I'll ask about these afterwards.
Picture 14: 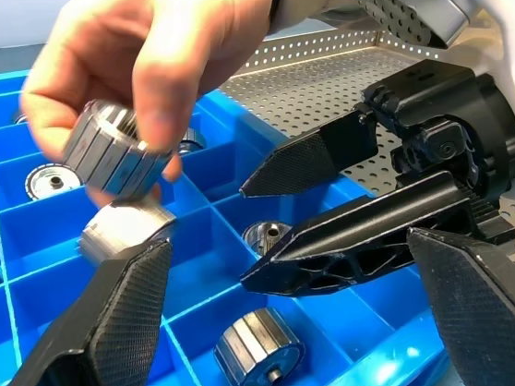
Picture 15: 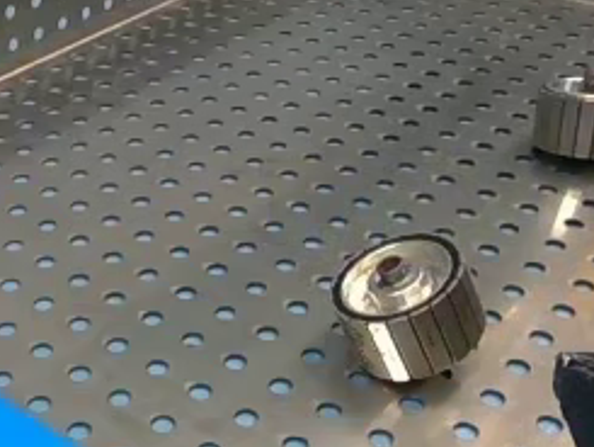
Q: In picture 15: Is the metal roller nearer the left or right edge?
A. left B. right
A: B
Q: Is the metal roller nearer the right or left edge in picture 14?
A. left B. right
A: A
